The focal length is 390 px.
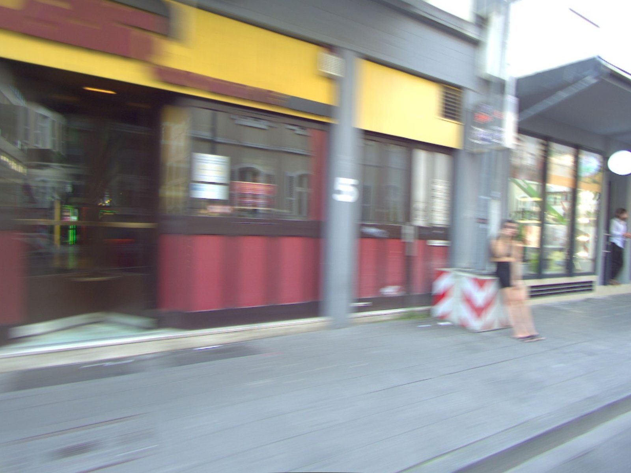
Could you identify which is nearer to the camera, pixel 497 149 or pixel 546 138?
pixel 497 149

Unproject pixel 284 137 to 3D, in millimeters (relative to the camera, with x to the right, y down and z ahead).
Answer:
(-442, -1375, 5625)

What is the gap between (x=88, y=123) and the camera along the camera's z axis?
4.44m

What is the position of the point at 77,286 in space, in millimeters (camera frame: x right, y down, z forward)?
(-2668, 540, 4371)

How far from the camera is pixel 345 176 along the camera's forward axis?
203 inches

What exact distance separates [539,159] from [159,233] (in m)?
7.03

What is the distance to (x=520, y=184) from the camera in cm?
1174

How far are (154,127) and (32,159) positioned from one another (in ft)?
4.84

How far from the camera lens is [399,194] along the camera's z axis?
24.2 feet

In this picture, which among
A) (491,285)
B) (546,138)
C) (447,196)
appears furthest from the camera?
(546,138)

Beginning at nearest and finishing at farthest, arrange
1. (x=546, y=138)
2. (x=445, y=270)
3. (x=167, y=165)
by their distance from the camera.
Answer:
1. (x=167, y=165)
2. (x=445, y=270)
3. (x=546, y=138)

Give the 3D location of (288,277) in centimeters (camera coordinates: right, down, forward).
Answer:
(-35, 51, 501)

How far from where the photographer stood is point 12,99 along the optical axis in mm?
3646

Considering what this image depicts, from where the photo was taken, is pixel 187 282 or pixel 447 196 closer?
pixel 187 282

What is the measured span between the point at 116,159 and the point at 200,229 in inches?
123

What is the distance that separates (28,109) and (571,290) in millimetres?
10144

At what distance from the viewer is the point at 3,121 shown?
356 cm

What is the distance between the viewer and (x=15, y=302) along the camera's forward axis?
3.76 m

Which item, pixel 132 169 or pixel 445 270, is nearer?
pixel 132 169

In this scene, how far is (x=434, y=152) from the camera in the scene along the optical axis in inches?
249

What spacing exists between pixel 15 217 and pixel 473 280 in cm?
537

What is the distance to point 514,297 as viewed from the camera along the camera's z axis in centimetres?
544

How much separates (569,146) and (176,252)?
8.02 m
